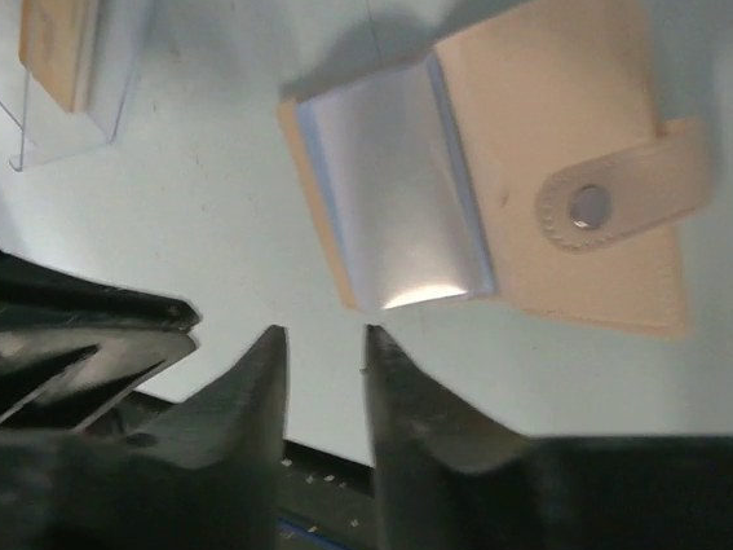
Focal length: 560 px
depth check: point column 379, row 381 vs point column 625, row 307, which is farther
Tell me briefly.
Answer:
I think point column 625, row 307.
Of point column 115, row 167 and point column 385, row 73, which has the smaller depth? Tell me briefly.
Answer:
It's point column 385, row 73.
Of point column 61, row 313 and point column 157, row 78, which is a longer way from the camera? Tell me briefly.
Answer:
Looks like point column 157, row 78.
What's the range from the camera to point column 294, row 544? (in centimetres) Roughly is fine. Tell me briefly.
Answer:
About 40 centimetres.
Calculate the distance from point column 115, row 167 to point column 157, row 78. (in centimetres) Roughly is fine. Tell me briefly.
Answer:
8 centimetres
